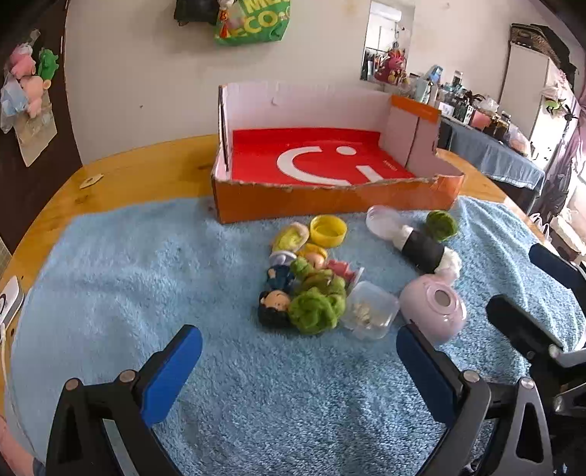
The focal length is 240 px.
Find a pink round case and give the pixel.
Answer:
(433, 307)

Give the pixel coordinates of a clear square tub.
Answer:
(371, 311)

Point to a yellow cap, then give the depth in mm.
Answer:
(328, 231), 213 mm

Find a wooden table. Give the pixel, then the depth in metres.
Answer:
[145,165], 0.353 metres

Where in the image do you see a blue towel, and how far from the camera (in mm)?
(260, 396), 110 mm

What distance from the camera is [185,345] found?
0.08 meters

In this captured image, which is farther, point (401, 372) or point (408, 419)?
point (401, 372)

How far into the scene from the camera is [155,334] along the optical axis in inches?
5.21

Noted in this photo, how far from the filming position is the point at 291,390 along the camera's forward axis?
0.11 metres

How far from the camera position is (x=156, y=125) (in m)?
0.82

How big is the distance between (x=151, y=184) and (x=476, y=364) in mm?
427

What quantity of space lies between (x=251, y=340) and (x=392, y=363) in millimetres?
93

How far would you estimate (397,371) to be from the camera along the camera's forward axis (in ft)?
0.40

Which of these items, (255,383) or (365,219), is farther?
(365,219)

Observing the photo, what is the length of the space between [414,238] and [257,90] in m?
0.32

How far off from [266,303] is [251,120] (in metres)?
0.32

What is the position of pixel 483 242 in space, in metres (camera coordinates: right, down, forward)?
(0.236, -0.001, 0.223)

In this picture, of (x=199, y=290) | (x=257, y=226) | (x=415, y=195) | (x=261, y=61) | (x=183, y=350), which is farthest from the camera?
(x=261, y=61)

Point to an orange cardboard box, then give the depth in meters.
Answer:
(329, 204), 0.228 meters

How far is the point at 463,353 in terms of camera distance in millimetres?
126

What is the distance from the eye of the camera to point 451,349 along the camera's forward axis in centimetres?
12.9

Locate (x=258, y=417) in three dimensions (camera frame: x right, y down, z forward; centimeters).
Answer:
(-2.0, 9.7, 10.0)

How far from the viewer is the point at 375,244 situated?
207mm
